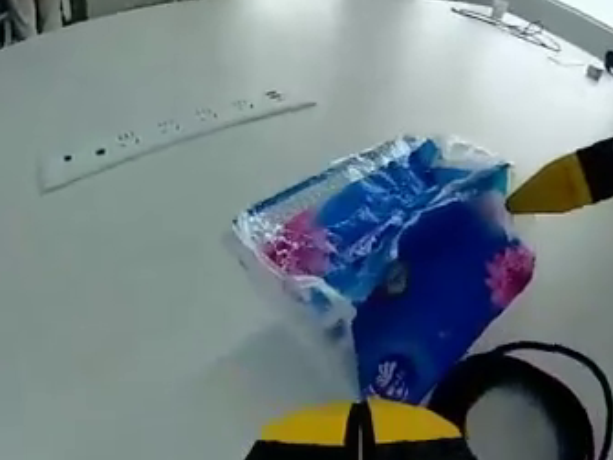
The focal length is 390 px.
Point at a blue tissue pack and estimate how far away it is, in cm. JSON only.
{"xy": [392, 253], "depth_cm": 15.8}
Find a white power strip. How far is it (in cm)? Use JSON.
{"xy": [70, 165], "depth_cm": 26.4}
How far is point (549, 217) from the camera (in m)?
0.340
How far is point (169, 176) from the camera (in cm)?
27.9
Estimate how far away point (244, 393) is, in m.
0.176
